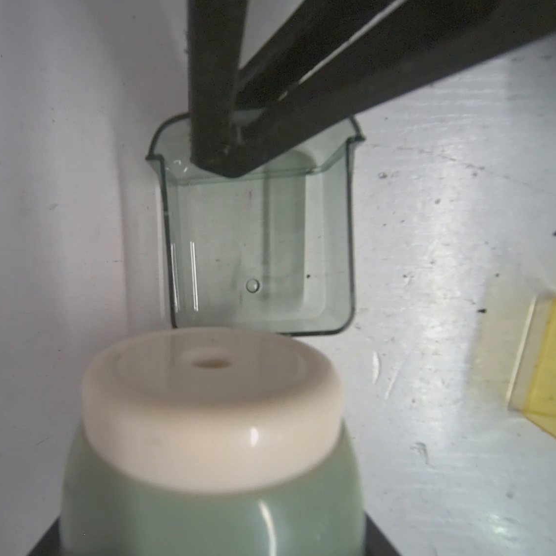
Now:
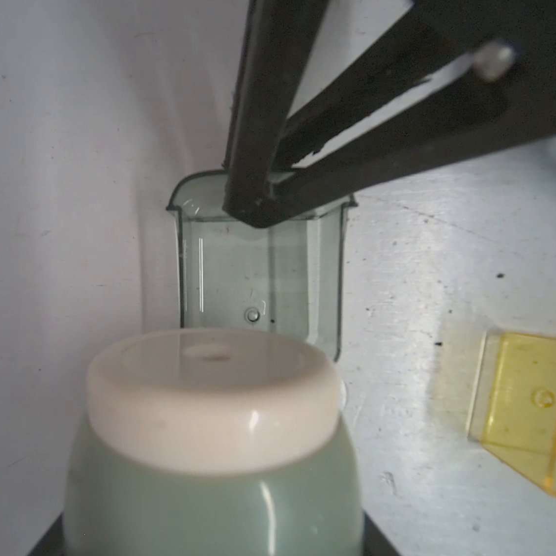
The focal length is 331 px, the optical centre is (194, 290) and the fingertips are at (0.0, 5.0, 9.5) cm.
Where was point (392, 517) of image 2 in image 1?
[423, 485]
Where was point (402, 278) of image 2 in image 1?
[444, 241]
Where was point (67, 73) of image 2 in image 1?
[61, 19]
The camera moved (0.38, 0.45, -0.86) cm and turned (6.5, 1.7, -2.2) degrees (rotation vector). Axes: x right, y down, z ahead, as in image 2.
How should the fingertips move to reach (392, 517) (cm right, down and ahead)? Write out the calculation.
Match in image 1: (423, 485)
Lens distortion: small
Corrected for the turn = (423, 485) rotated by (-6.5, -1.7, 2.2) degrees = (417, 544)
Shift in y = 544 - 517 = 27 px
Pixels from centre = 544 - 290 = 254 px
Depth = (focal length × move down - pixels from centre × move ahead) / shift = (331 × 0.45 - 254 × (-0.86)) / 27 = (148.95 - (-218.44)) / 27 = 367.39 / 27 = 13.6 cm
Right of the camera ≈ 8.1 cm
Down from the camera ≈ 8.7 cm
Offset = (right, down, depth) - fingertips = (8.1, 8.7, 13.6) - (0.0, 5.0, 9.5) = (8.1, 3.7, 4.1) cm
Would closing now pinch that exact spot? no
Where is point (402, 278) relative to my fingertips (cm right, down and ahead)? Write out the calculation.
Match in image 1: (444, 241)
Lens distortion: small
Corrected for the turn = (444, 241) rotated by (-6.5, -1.7, 2.2) degrees = (428, 289)
Shift in x = 428 - 402 = 26 px
Pixels from centre = 428 - 194 = 234 px
Depth = (focal length × move right - pixels from centre × move ahead) / shift = (331 × 0.38 - 234 × (-0.86)) / 26 = (125.78 - (-201.24)) / 26 = 327.02 / 26 = 12.6 cm
Right of the camera = (x - centre x) × depth / focal length = (402 - 194) × 12.6 / 331 = 7.9 cm
Down from the camera = (y - centre y) × depth / focal length = (278 - 290) × 12.6 / 331 = -0.5 cm
Offset = (right, down, depth) - fingertips = (7.9, -0.5, 12.6) - (0.0, 5.0, 9.5) = (7.9, -5.5, 3.1) cm
Would closing now pinch that exact spot? no
